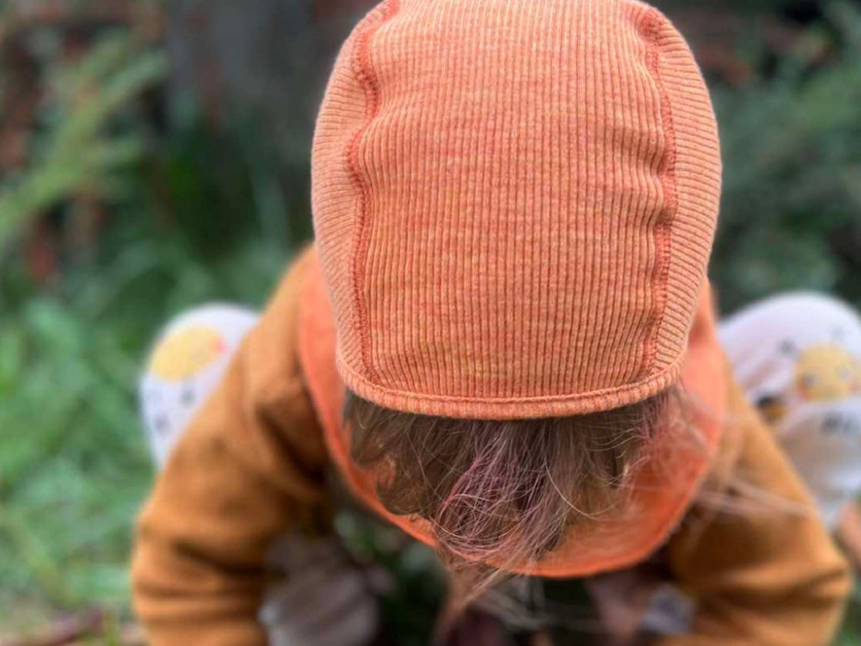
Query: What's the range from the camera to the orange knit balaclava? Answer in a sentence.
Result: I'd estimate 655 millimeters.
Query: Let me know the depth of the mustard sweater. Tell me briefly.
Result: Approximately 842 millimeters.
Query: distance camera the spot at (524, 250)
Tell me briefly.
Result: Around 655 millimeters.
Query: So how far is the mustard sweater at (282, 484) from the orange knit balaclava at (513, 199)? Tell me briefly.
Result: Approximately 242 millimeters.
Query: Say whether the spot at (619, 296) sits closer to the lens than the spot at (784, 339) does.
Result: Yes
